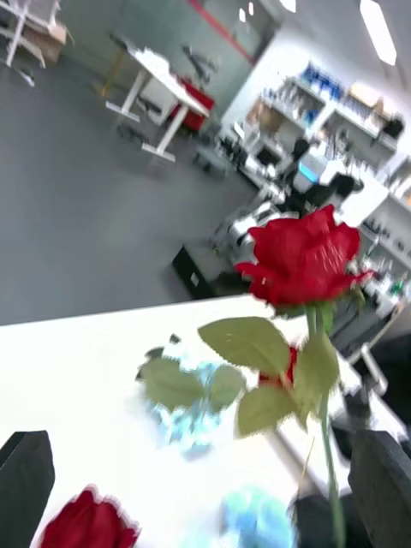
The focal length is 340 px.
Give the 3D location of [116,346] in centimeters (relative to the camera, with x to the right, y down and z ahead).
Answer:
(-15.3, 12.8, 59.3)

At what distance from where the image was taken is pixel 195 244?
2.593 meters

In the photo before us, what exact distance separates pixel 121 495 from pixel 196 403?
0.170 metres

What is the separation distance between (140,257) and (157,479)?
205.3cm

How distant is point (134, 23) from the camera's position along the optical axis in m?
4.759

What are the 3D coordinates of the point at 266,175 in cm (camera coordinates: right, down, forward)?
(41.9, -65.9, 223.0)

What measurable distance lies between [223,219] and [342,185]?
7.263ft

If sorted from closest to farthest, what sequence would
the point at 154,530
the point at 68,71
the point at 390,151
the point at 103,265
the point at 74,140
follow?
the point at 154,530, the point at 103,265, the point at 74,140, the point at 390,151, the point at 68,71

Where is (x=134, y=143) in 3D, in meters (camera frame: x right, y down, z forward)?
(-0.895, -1.703, 4.356)

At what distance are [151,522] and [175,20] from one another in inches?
236.17

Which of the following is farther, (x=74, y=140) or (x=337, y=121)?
(x=337, y=121)

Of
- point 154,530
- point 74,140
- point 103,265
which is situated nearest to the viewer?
point 154,530

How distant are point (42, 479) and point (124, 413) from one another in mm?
439

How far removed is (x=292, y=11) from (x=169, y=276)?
15.888ft

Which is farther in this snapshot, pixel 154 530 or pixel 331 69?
pixel 331 69

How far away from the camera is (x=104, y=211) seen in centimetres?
261.4

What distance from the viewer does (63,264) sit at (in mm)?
1922

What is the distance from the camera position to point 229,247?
2338 millimetres

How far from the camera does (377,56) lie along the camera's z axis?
4478 millimetres

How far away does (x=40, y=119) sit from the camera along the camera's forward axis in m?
3.202

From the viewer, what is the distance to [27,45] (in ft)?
13.246

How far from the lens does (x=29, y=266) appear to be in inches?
69.13
